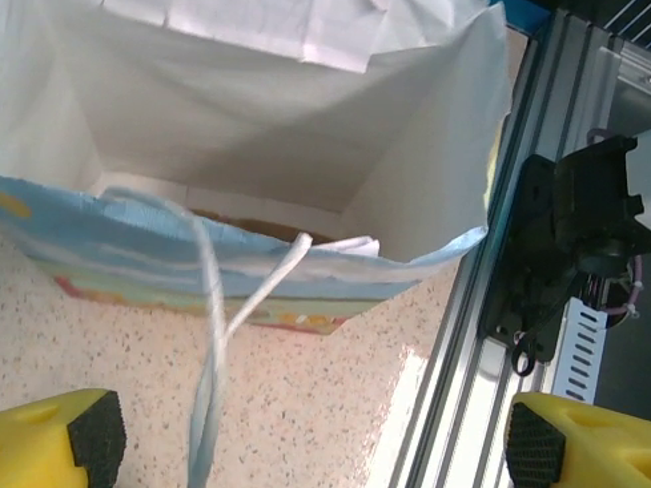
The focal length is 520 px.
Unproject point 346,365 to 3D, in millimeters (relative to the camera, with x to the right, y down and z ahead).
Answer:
(17, 99, 429)

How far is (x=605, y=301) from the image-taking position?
1.645 feet

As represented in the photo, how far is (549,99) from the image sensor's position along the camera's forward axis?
0.56 meters

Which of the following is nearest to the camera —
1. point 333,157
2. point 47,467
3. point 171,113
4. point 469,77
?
point 47,467

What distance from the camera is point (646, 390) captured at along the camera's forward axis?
48.7 cm

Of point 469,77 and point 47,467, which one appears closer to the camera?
point 47,467

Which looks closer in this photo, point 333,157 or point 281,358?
point 333,157

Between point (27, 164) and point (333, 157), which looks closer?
point (27, 164)

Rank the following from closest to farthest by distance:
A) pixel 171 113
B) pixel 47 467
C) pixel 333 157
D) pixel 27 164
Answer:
1. pixel 47 467
2. pixel 27 164
3. pixel 171 113
4. pixel 333 157

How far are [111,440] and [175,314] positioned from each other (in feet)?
1.09

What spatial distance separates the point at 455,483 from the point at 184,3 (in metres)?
0.39

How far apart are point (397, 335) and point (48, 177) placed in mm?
294

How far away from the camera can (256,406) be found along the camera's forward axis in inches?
15.88

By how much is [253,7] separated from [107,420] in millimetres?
204

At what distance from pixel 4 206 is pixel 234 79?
0.482ft

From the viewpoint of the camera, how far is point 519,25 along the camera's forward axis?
0.60m

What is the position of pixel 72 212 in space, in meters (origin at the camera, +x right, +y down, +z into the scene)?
(-0.085, -0.011, 0.169)

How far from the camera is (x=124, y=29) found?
250 mm

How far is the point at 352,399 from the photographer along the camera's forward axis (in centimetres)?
42.2

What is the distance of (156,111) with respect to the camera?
0.33m

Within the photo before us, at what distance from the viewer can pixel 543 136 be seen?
21.59 inches

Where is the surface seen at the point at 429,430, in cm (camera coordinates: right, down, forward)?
(8.4, 15.1, 42.9)

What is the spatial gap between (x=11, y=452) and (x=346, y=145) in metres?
0.30
